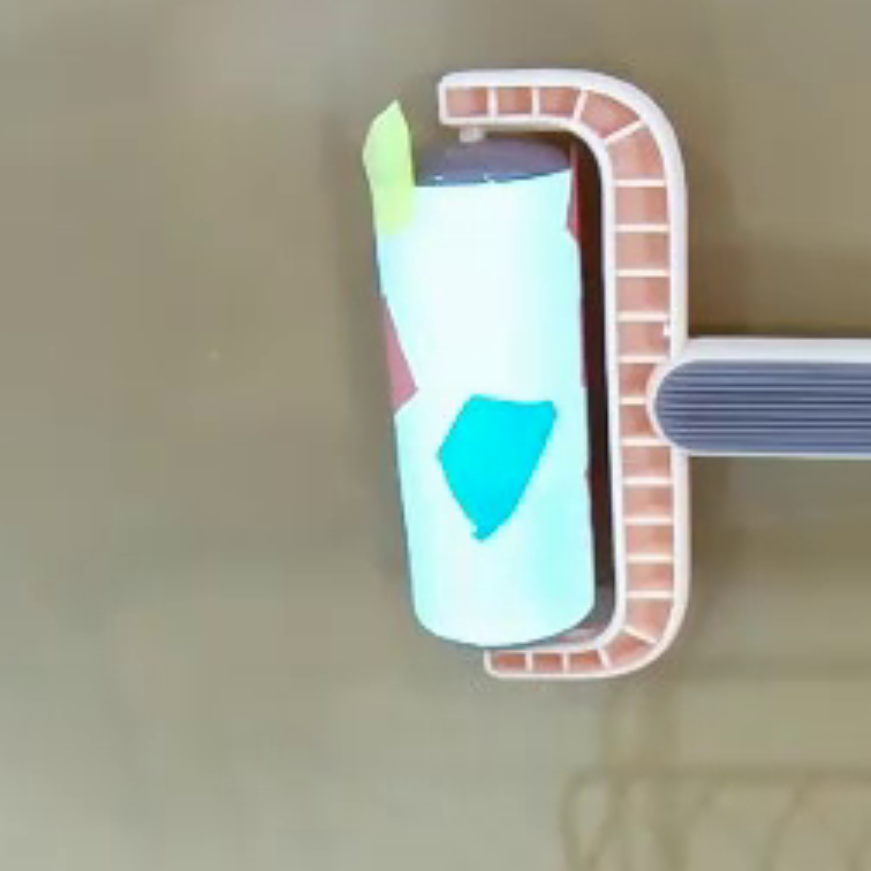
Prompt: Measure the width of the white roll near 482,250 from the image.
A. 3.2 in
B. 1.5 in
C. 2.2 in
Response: B

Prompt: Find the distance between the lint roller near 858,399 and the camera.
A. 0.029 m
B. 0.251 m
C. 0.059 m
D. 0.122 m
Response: B

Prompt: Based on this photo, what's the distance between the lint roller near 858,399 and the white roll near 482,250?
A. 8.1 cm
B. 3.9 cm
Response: A

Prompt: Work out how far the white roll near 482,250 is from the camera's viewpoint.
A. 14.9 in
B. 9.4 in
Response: B

